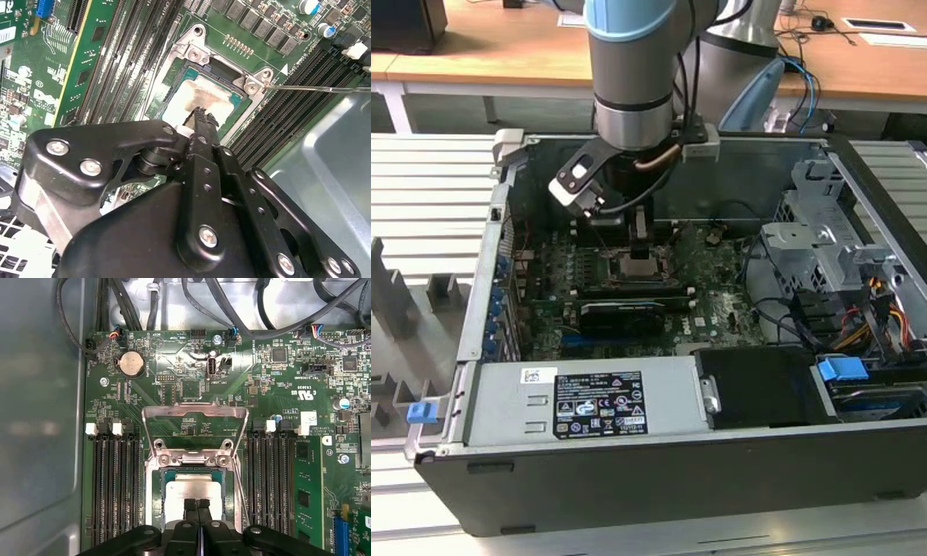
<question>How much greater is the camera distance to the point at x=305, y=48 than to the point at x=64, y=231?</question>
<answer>About 9cm</answer>
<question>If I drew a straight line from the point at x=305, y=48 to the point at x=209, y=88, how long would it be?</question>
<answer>About 7cm</answer>
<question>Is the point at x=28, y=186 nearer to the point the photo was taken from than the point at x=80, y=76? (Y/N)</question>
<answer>Y</answer>
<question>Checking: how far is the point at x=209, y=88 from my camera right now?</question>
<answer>About 16cm</answer>
